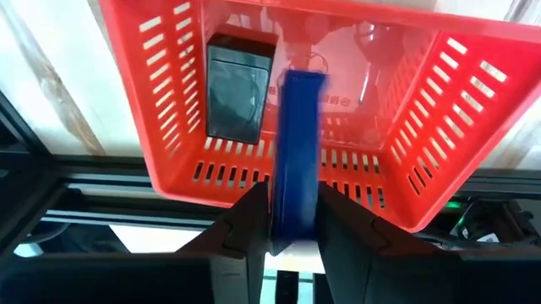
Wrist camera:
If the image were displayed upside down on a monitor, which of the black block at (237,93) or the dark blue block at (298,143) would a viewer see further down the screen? The black block
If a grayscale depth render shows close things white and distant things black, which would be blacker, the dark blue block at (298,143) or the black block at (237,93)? The black block
